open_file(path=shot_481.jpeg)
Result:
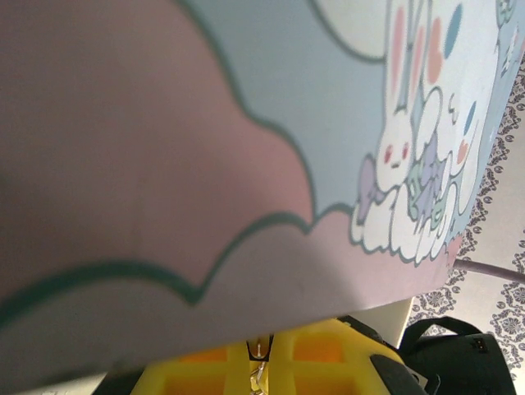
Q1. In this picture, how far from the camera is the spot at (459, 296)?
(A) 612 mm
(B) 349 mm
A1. A

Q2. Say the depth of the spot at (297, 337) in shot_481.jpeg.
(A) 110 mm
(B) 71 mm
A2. B

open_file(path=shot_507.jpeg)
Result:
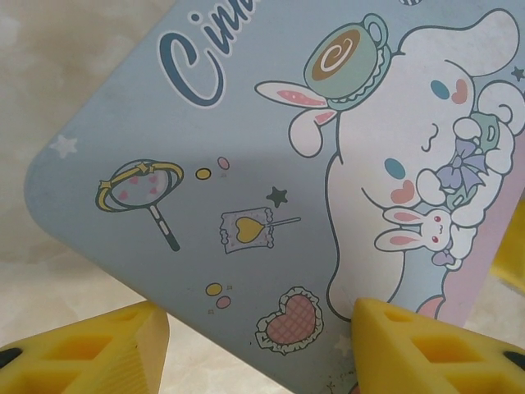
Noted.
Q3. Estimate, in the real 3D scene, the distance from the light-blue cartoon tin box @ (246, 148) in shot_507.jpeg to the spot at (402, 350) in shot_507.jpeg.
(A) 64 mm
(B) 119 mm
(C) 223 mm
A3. A

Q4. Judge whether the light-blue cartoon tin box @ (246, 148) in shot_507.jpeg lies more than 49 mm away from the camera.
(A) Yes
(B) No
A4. A

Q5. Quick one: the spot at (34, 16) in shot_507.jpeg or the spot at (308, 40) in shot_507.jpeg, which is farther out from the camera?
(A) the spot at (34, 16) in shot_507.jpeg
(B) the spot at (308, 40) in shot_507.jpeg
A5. A

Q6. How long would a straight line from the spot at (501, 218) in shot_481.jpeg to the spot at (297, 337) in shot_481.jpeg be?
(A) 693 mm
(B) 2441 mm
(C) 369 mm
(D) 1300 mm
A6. A

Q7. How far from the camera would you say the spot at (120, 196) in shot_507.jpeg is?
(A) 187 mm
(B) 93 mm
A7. B

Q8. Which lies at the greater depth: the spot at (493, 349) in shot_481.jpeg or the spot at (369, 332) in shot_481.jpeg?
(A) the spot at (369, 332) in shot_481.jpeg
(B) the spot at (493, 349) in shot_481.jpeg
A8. B

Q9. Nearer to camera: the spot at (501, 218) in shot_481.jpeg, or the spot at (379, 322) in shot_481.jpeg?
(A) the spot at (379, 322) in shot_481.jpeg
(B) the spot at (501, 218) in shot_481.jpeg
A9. A

